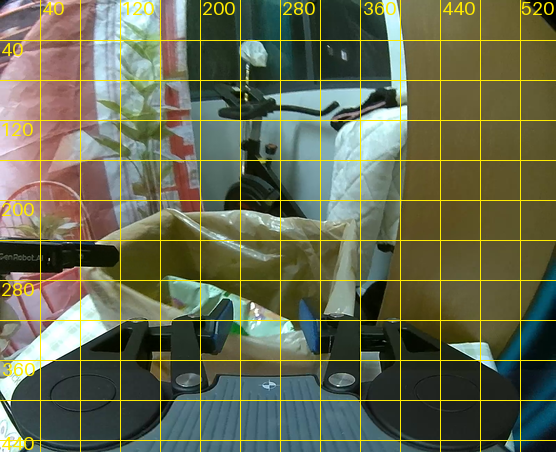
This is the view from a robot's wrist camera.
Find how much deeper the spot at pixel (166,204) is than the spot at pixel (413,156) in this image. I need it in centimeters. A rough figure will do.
67 cm
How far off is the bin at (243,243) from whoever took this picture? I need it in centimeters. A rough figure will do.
37 cm
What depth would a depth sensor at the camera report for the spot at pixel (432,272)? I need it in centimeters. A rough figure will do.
42 cm
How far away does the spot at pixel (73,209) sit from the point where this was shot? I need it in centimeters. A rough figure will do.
77 cm
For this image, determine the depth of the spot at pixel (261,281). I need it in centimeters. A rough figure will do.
38 cm
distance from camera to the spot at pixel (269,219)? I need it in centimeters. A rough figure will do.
35 cm
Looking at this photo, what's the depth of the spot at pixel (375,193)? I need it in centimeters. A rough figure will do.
59 cm
